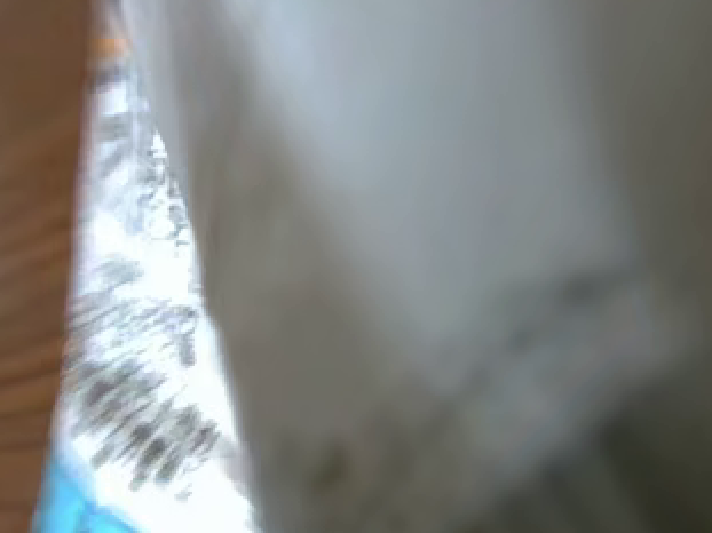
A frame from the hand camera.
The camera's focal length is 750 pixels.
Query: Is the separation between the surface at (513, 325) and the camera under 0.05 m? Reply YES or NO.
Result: NO
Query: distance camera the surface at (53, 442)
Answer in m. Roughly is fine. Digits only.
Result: 0.18
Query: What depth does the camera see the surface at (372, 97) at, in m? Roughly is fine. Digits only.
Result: 0.10
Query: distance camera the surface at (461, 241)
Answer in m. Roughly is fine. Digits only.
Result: 0.10
